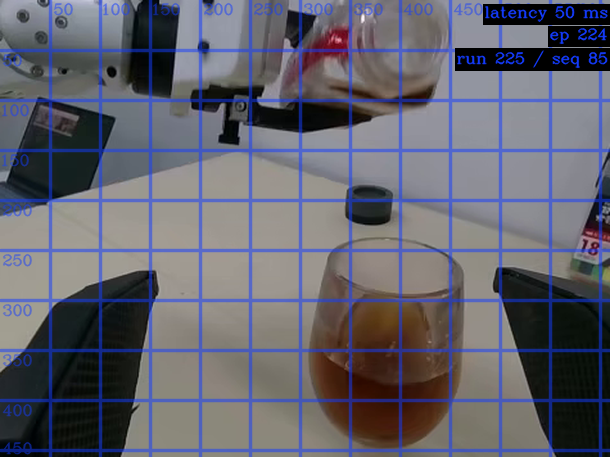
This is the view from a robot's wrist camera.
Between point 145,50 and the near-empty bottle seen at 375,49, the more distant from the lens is point 145,50.
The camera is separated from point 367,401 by 20.8 centimeters.
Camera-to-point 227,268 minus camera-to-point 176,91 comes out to 30.0 centimeters.
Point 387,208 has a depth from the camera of 67.7 centimeters.
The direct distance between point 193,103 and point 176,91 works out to 2.5 centimeters.
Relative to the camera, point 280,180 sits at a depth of 81.2 centimeters.
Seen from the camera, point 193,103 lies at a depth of 25.4 centimeters.
